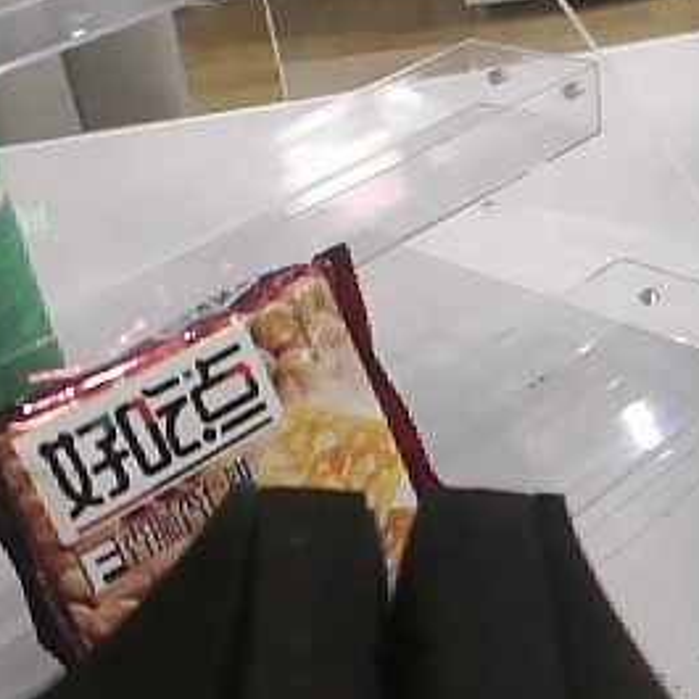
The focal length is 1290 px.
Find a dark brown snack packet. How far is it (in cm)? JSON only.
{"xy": [93, 478], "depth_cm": 37.1}
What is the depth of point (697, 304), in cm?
60.1
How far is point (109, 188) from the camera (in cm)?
85.7
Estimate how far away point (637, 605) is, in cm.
44.1
